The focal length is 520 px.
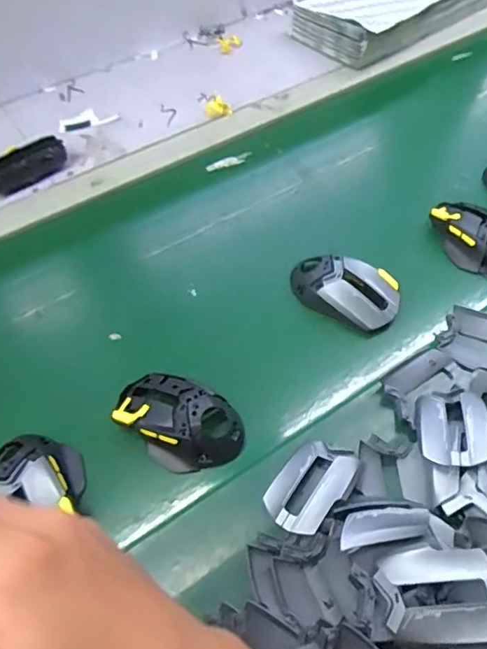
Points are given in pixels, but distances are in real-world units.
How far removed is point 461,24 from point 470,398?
69.5 centimetres

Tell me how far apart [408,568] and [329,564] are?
63 mm

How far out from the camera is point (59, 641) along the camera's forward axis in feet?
0.540

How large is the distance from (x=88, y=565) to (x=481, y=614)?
0.267m

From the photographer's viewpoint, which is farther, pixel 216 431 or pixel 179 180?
pixel 179 180

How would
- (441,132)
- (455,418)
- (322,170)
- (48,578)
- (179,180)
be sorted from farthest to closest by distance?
(441,132) > (322,170) > (179,180) > (455,418) > (48,578)

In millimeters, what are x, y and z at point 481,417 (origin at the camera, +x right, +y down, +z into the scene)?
(201, 78, 424)

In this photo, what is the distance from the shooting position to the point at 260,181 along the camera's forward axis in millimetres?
730

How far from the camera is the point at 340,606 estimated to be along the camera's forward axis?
1.233ft

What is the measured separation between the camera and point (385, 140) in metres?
0.869

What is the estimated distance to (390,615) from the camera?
13.53 inches

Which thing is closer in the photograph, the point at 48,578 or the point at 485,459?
the point at 48,578

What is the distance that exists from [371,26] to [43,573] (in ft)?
2.521

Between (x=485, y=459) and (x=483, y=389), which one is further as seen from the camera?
(x=483, y=389)

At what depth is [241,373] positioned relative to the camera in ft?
3.332

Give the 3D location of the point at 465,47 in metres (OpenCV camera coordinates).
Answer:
(0.380, -0.474, 0.852)

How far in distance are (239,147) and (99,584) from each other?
2.011ft

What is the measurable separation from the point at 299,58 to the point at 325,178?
0.688 ft

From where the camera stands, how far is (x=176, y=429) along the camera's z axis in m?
0.450

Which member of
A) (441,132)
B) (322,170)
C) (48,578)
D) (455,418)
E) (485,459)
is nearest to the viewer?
(48,578)

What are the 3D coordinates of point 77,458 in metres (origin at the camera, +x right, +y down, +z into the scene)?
(-0.142, 0.115, 0.462)

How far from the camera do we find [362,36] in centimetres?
72.2

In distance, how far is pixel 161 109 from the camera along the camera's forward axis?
750mm
